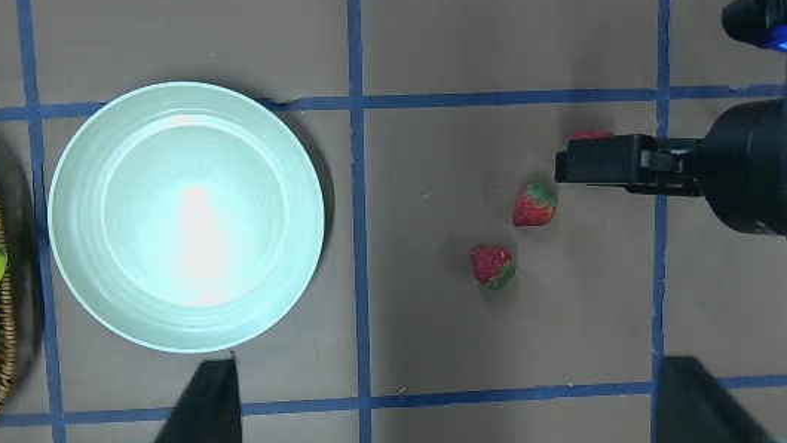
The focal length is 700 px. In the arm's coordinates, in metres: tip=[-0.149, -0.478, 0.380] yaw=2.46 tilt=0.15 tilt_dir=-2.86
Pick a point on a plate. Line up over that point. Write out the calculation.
Plate: pixel (187, 214)
Spot straight below the gripper: (381, 213)
Gap right in the image ~ -0.145 m
Gap up in the image ~ 0.002 m
Image right, in the arm's axes = (cos(yaw), sin(yaw)) = (cos(2.46), sin(2.46)) = (-0.777, 0.630)
Image up, in the arm's axes = (-sin(yaw), cos(yaw)) = (-0.630, -0.777)
Move = gap right * image right + gap up * image up = -0.145 * (-0.777, 0.630) + 0.002 * (-0.630, -0.777) = (0.111, -0.093) m
New position = tip + move = (-0.149, -0.478) + (0.111, -0.093) = (-0.038, -0.571) m
Distance to move = sqrt(0.111**2 + (-0.093)**2) = 0.145 m
Lined up before the move (within 0.02 m)? 0.145 >= 0.02, so no
